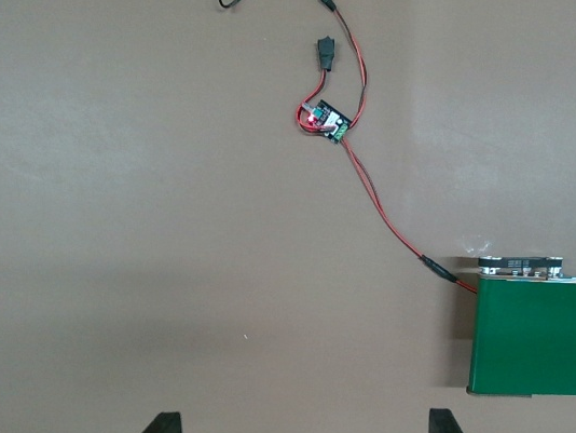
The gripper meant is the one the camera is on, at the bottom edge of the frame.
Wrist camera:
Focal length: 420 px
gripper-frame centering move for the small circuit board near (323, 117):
Left 0.2 in and up 8.4 in.
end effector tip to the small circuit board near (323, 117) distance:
17.5 in.
